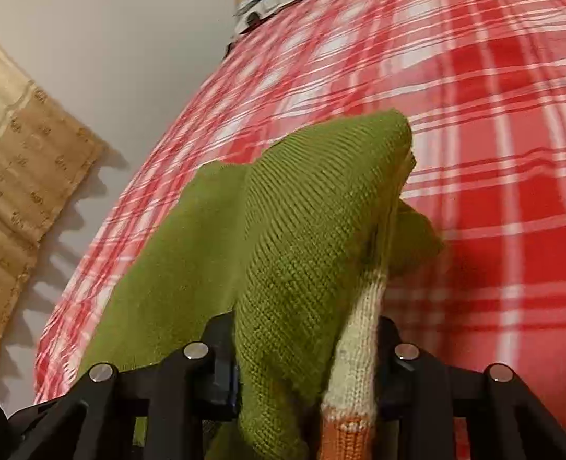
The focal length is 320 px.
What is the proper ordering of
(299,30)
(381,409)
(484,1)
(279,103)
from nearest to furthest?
(381,409)
(484,1)
(279,103)
(299,30)

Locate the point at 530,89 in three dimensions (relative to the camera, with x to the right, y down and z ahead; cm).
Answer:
(18.8, -10.4, 17.2)

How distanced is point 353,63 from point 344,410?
1.386 feet

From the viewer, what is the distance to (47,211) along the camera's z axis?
4.149ft

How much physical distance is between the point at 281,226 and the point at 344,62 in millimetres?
403

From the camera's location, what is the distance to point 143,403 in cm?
6.8

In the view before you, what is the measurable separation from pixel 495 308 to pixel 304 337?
4.50 inches

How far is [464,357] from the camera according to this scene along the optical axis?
0.423ft

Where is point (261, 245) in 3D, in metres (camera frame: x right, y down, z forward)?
(-0.006, 0.004, 0.087)

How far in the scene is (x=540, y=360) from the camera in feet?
0.336

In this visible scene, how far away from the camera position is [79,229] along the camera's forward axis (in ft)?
4.713

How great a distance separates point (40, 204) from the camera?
4.054 feet

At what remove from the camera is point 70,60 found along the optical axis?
4.397 ft

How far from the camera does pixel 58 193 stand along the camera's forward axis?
131.3 cm

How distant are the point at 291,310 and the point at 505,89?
0.242 m

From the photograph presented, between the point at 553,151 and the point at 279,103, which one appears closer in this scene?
the point at 553,151

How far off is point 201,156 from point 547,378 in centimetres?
53.8

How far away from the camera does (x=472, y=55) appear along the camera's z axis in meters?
0.224

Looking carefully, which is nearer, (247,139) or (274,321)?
(274,321)

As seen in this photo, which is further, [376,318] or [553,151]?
[553,151]

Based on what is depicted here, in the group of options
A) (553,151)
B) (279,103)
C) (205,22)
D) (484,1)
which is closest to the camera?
(553,151)

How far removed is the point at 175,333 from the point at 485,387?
12.1 cm

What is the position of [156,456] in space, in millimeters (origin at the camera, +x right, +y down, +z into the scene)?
(-24, 43, 46)
